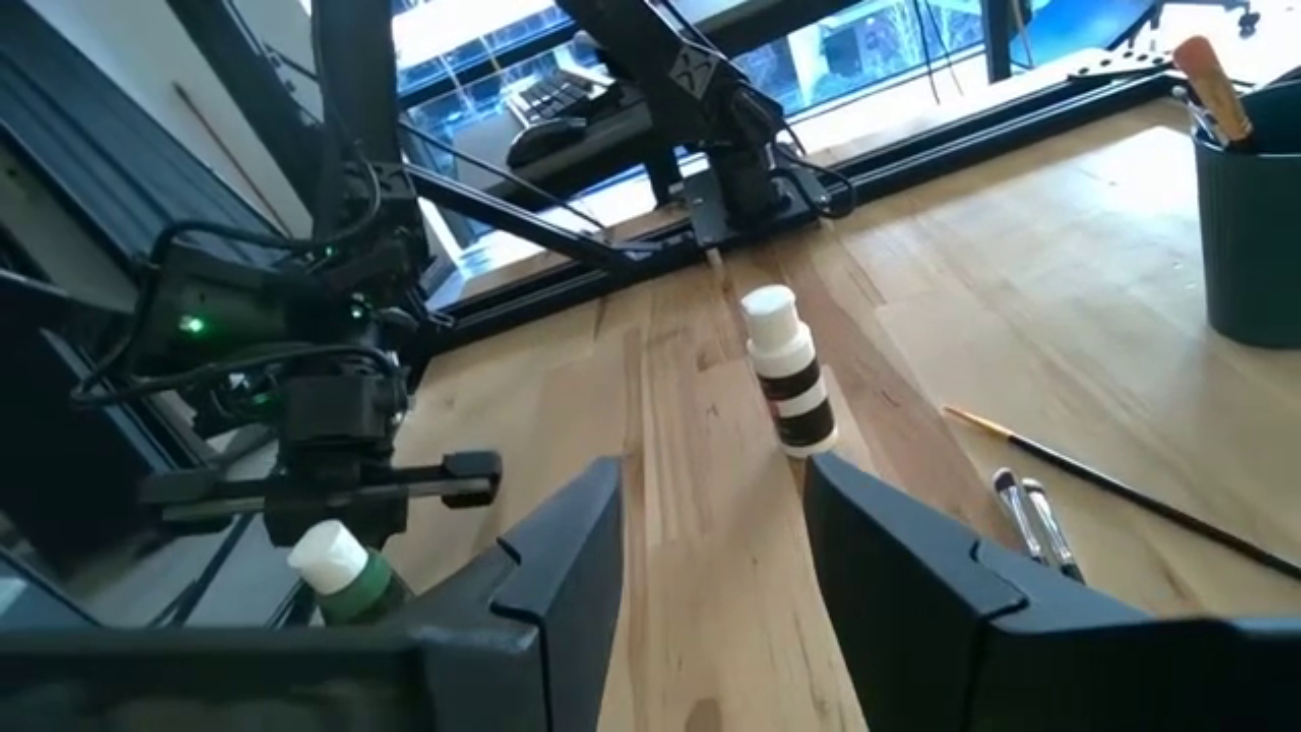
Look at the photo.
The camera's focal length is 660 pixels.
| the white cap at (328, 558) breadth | 3.0 centimeters |
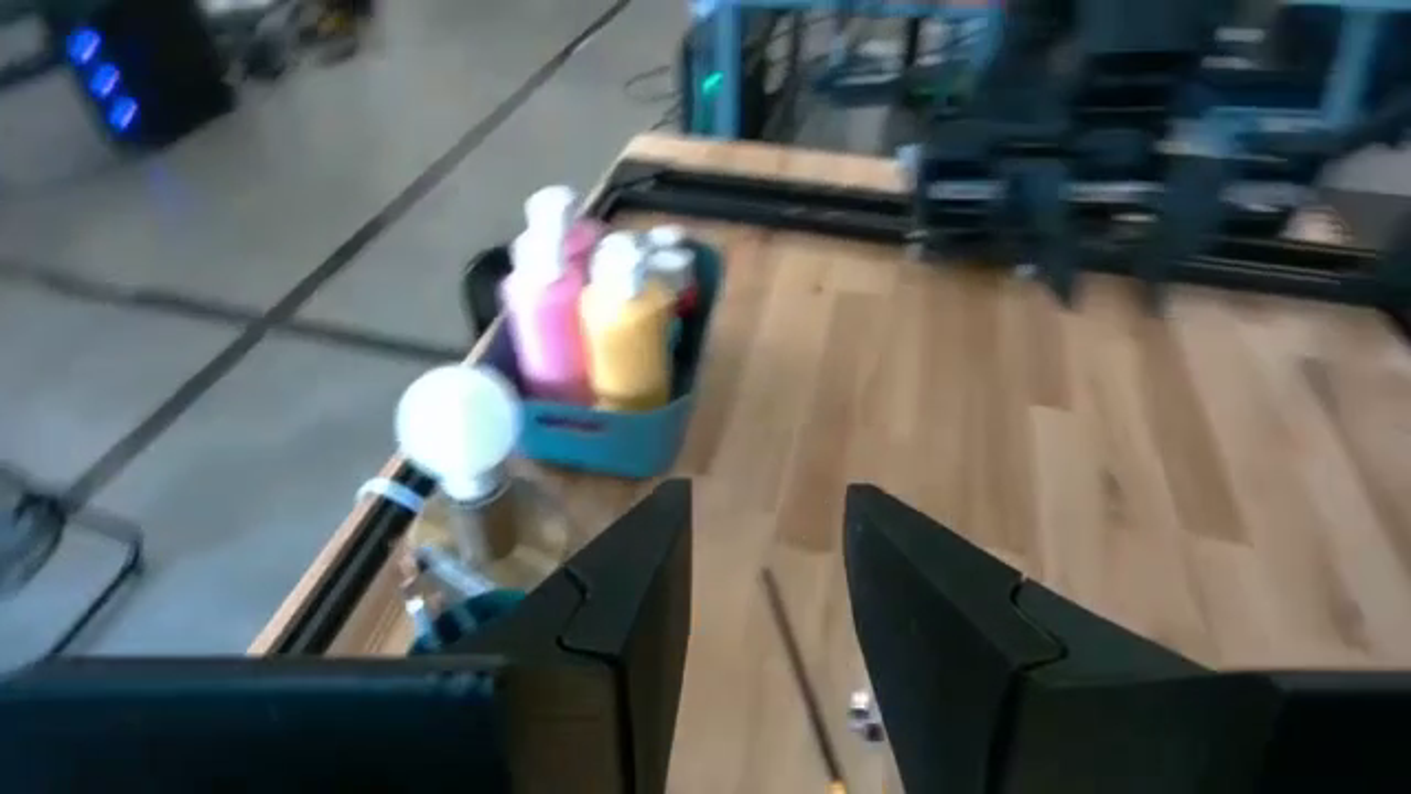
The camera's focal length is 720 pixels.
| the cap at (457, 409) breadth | 5.9 centimeters |
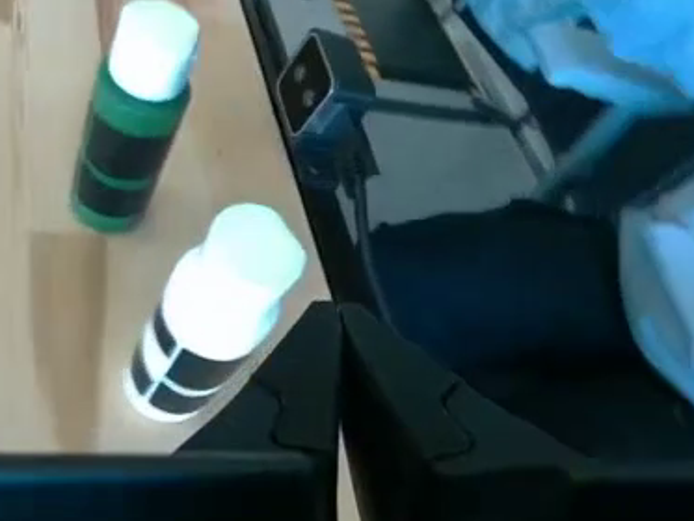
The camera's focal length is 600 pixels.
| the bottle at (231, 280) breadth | 3.3 centimeters |
